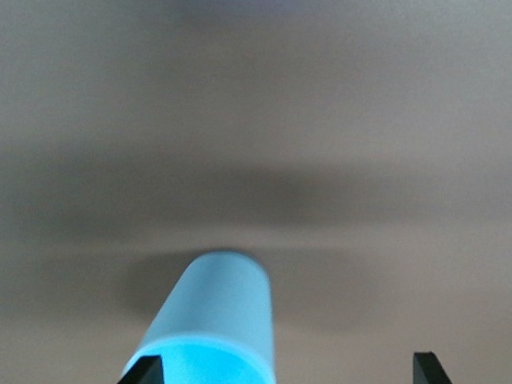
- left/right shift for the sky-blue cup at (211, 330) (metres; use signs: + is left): 0.04
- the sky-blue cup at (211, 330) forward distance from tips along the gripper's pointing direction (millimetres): 38
